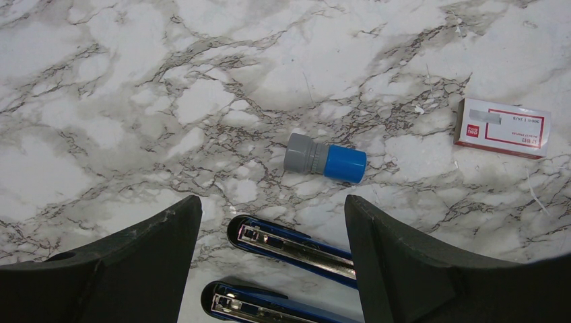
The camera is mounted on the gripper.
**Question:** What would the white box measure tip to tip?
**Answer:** 7.1 cm end to end.

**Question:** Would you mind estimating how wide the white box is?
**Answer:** Roughly 4.1 cm.

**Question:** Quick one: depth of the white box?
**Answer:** It's about 24.0 cm away.

